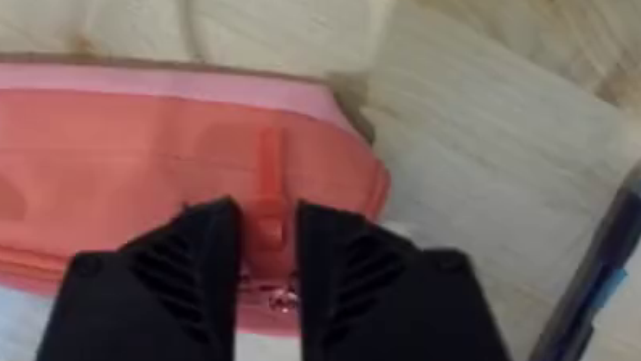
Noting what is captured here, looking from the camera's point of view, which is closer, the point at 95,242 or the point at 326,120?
the point at 95,242

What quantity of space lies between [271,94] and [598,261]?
16.1 centimetres

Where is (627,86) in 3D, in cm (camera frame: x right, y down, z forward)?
(11.6, -3.6, 23.6)

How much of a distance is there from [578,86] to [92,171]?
18.7 cm

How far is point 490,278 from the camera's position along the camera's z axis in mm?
287

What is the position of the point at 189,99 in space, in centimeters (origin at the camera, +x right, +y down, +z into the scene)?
(-5.1, -3.2, 22.6)

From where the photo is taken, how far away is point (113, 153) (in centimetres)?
21.1

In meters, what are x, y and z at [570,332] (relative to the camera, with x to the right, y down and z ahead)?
(0.116, 0.071, 0.288)

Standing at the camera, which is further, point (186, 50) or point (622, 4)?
point (186, 50)

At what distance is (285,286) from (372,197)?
0.155ft

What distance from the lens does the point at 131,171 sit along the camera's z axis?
212 mm

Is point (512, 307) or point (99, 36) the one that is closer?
point (99, 36)

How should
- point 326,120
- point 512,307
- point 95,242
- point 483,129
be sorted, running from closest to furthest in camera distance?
point 95,242, point 326,120, point 483,129, point 512,307

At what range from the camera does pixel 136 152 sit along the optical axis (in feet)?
0.692

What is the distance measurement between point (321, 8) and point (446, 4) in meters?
0.047

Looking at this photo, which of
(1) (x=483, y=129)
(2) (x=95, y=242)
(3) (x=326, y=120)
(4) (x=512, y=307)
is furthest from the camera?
(4) (x=512, y=307)

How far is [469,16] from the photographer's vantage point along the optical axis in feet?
0.751

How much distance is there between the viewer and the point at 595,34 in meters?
0.228

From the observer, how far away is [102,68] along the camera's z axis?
0.239 m

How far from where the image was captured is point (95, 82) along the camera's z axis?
23.1 centimetres

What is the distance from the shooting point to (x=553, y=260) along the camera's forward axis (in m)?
0.278

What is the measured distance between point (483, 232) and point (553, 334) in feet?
0.217

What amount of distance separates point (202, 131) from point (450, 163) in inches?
4.28
